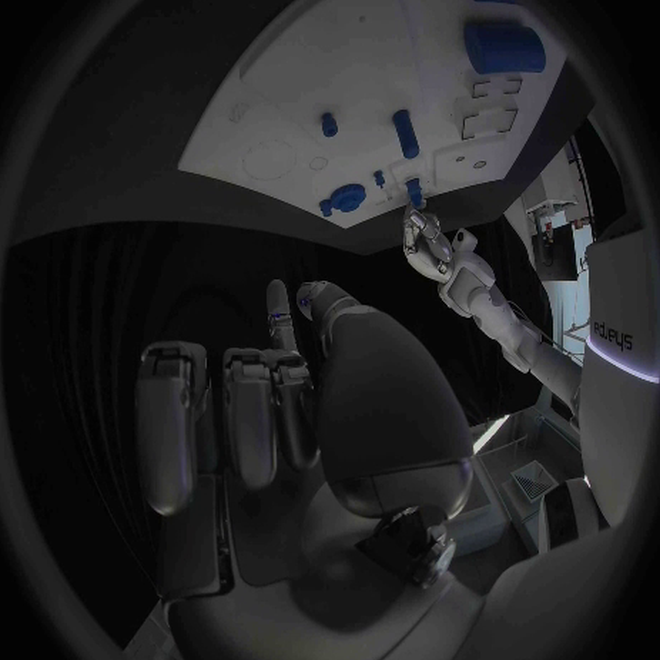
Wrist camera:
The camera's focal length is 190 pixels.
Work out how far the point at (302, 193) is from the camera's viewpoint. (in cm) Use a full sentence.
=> In this image, the depth of the point at (302, 193) is roughly 26.7 cm.
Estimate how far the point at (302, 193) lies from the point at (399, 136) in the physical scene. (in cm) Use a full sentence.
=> The distance from the point at (399, 136) to the point at (302, 193) is 17.1 cm.
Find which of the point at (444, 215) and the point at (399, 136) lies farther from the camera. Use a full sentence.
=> Depth comparison of the point at (444, 215) and the point at (399, 136): the farther is the point at (444, 215).
